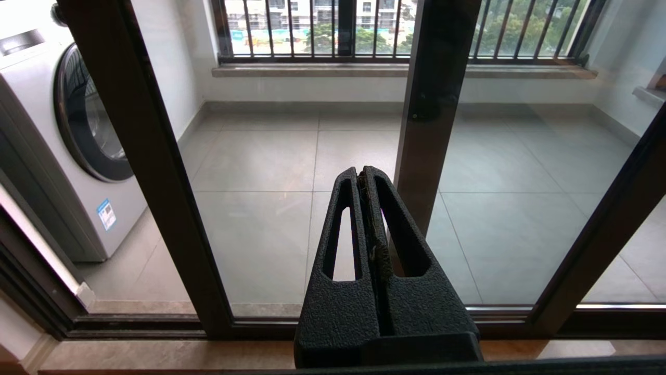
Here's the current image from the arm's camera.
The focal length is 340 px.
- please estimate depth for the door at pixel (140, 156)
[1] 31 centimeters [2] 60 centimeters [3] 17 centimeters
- [2]
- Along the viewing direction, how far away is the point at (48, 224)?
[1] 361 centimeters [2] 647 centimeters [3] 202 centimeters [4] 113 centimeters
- [4]
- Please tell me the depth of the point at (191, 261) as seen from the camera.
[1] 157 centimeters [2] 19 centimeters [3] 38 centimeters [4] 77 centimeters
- [4]
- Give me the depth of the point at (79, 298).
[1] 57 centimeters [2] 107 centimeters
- [2]
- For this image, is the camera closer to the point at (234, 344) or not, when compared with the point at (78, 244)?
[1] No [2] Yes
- [2]
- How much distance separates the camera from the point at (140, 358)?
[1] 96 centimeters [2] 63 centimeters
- [1]
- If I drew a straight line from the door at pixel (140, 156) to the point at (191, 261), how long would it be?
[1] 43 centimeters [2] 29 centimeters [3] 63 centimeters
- [2]
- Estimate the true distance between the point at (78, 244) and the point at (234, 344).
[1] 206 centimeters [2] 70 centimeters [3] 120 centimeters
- [2]
